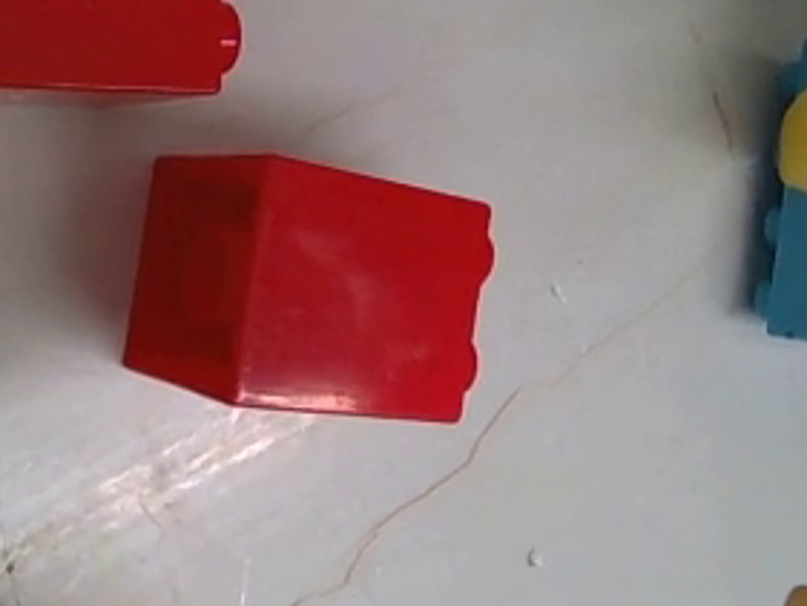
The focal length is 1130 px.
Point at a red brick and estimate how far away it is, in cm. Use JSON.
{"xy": [311, 282], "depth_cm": 14.4}
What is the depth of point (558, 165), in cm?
21.1
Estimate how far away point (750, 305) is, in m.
0.246
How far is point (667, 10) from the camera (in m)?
0.227
